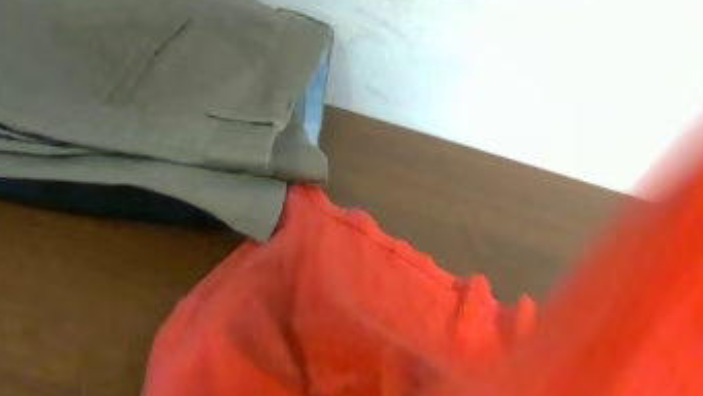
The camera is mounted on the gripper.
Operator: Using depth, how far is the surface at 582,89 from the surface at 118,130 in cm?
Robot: 38.9 centimeters
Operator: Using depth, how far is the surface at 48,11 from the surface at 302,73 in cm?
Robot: 17.8 centimeters
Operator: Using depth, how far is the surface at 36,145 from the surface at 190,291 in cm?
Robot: 12.3 centimeters
